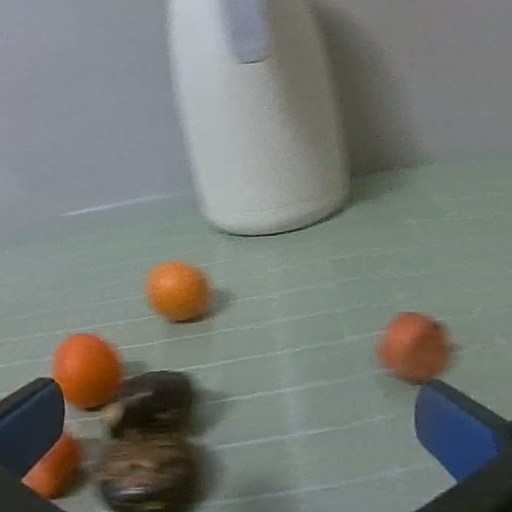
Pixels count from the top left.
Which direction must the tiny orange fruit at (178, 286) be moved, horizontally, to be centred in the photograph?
Right
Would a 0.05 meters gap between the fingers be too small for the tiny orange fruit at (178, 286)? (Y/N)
N
